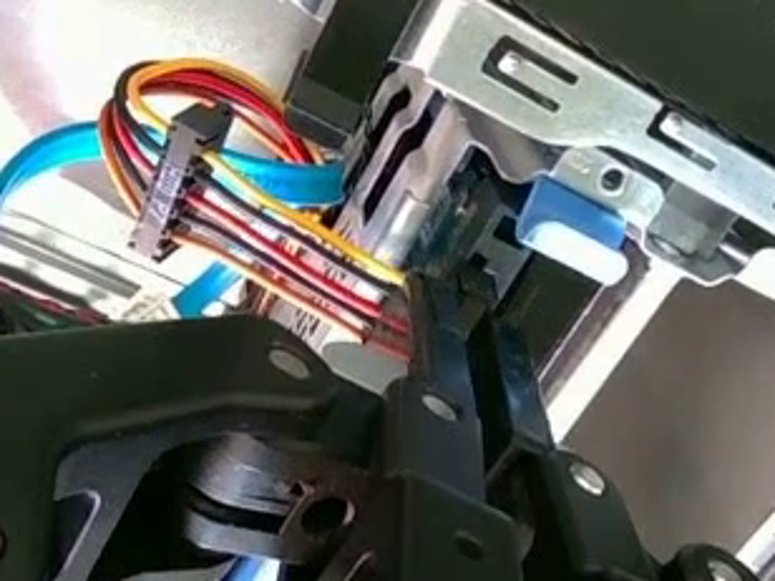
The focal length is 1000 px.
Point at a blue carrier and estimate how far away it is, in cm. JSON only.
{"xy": [574, 222], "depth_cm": 14.2}
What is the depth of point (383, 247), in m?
0.161
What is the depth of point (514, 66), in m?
0.124
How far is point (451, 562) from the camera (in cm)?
9.0
